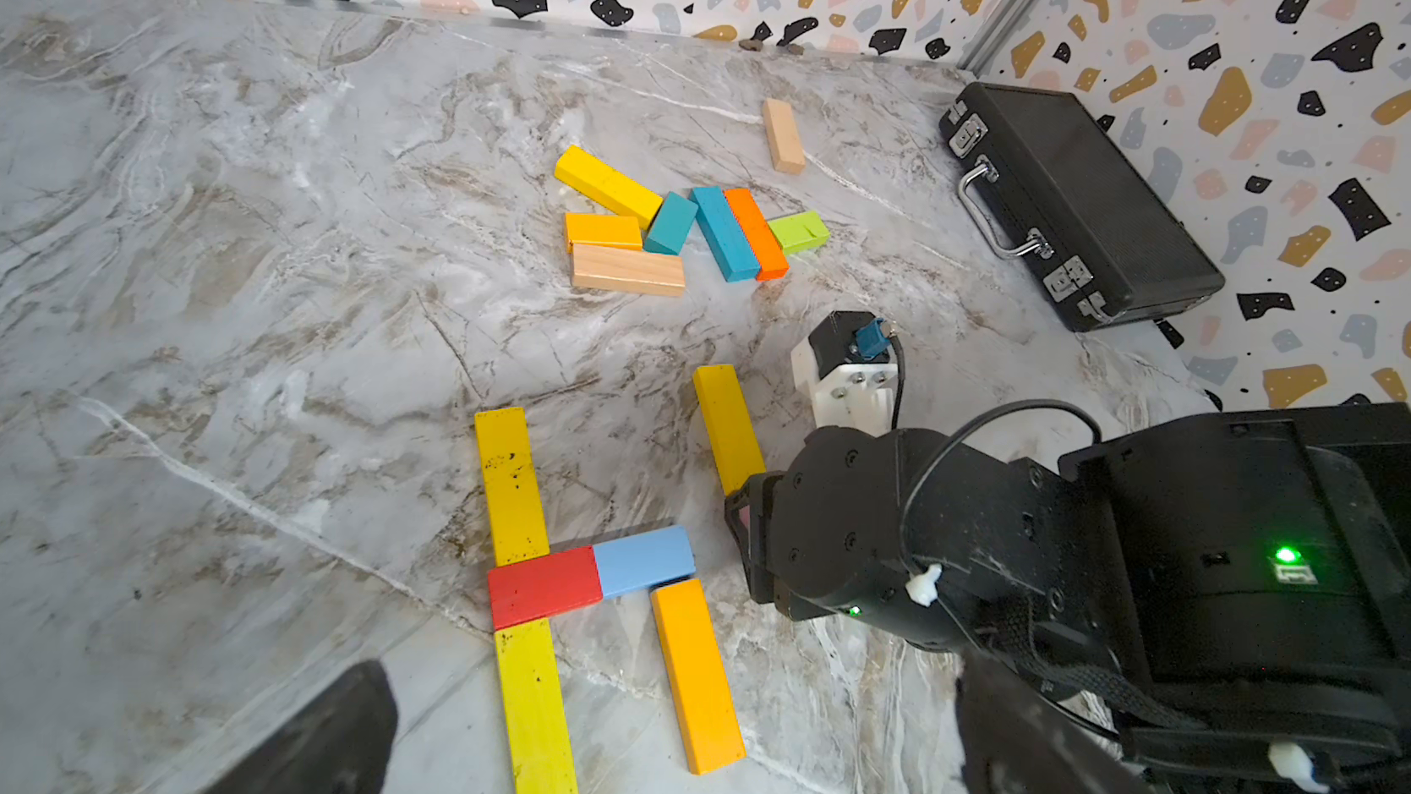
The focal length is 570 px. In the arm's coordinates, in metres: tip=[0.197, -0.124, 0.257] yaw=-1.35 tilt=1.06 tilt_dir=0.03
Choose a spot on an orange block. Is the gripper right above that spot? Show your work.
Orange block: at (763, 243)
Going straight down, the gripper lands at: (526, 725)
Offset right in the picture ≈ 0.161 m
Offset up in the picture ≈ 0.341 m
Picture right, in the arm's axes = (cos(yaw), sin(yaw)) = (cos(-1.35), sin(-1.35)) = (0.219, -0.976)
Picture up, in the arm's axes = (-sin(yaw), cos(yaw)) = (0.976, 0.219)
Move = offset right * picture right + offset up * picture up = 0.161 * (0.219, -0.976) + 0.341 * (0.976, 0.219) = (0.368, -0.082) m
New position = tip + move = (0.197, -0.124) + (0.368, -0.082) = (0.565, -0.206) m
Distance to move = sqrt(0.368^2 + (-0.082)^2) = 0.377 m
Lined up (within 0.02 m)? 0.377 >= 0.02, so no
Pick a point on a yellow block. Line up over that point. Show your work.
Yellow block: at (713, 739)
Going straight down, the gripper lands at: (526, 725)
Offset right in the picture ≈ 0.100 m
Offset up in the picture ≈ -0.006 m
Picture right, in the arm's axes = (cos(yaw), sin(yaw)) = (cos(-1.35), sin(-1.35)) = (0.219, -0.976)
Picture up, in the arm's axes = (-sin(yaw), cos(yaw)) = (0.976, 0.219)
Move = offset right * picture right + offset up * picture up = 0.100 * (0.219, -0.976) + (-0.006) * (0.976, 0.219) = (0.016, -0.099) m
New position = tip + move = (0.197, -0.124) + (0.016, -0.099) = (0.213, -0.223) m
Distance to move = sqrt(0.016^2 + (-0.099)^2) = 0.100 m
Lined up already (within 0.02 m)? 0.100 >= 0.02, so no
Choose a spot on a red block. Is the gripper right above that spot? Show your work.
Red block: at (538, 588)
Going straight down, the gripper lands at: (526, 725)
Offset right in the picture ≈ -0.001 m
Offset up in the picture ≈ 0.061 m
Picture right, in the arm's axes = (cos(yaw), sin(yaw)) = (cos(-1.35), sin(-1.35)) = (0.219, -0.976)
Picture up, in the arm's axes = (-sin(yaw), cos(yaw)) = (0.976, 0.219)
Move = offset right * picture right + offset up * picture up = -0.001 * (0.219, -0.976) + 0.061 * (0.976, 0.219) = (0.059, 0.014) m
New position = tip + move = (0.197, -0.124) + (0.059, 0.014) = (0.256, -0.110) m
Distance to move = sqrt(0.059^2 + 0.014^2) = 0.061 m
Lined up (within 0.02 m)? 0.061 >= 0.02, so no
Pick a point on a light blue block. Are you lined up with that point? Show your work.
Light blue block: at (645, 560)
Going straight down, the gripper lands at: (526, 725)
Offset right in the picture ≈ 0.060 m
Offset up in the picture ≈ 0.079 m
Picture right, in the arm's axes = (cos(yaw), sin(yaw)) = (cos(-1.35), sin(-1.35)) = (0.219, -0.976)
Picture up, in the arm's axes = (-sin(yaw), cos(yaw)) = (0.976, 0.219)
Move = offset right * picture right + offset up * picture up = 0.060 * (0.219, -0.976) + 0.079 * (0.976, 0.219) = (0.090, -0.041) m
New position = tip + move = (0.197, -0.124) + (0.090, -0.041) = (0.287, -0.165) m
Distance to move = sqrt(0.090^2 + (-0.041)^2) = 0.099 m
Lined up (within 0.02 m)? 0.099 >= 0.02, so no
